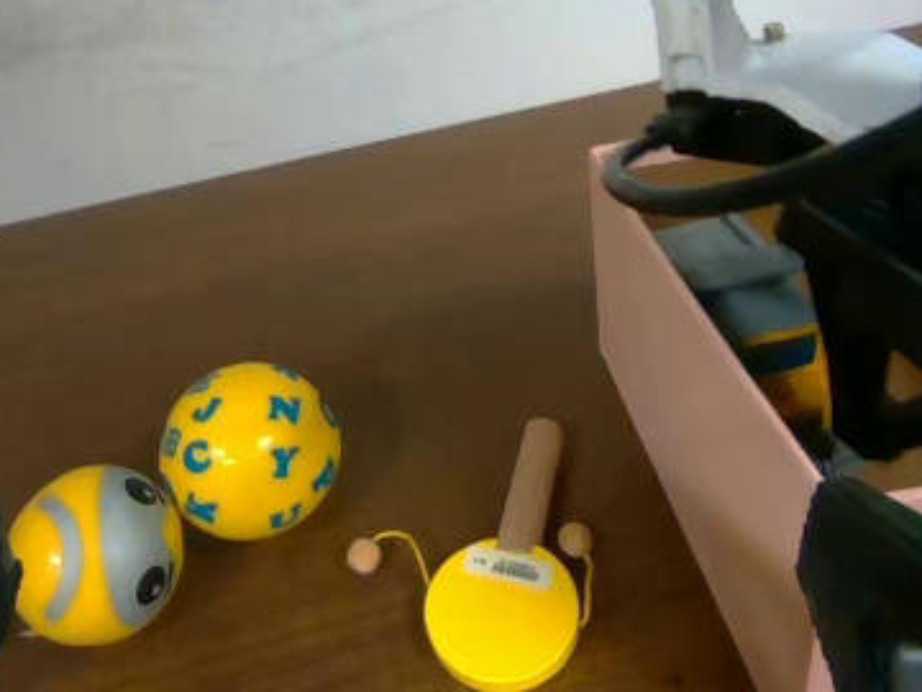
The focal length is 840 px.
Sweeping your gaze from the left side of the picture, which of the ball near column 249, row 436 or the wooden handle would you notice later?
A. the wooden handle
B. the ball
A. the wooden handle
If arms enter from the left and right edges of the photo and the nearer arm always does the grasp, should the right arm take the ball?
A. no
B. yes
A. no
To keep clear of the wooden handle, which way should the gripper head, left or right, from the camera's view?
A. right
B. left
B. left
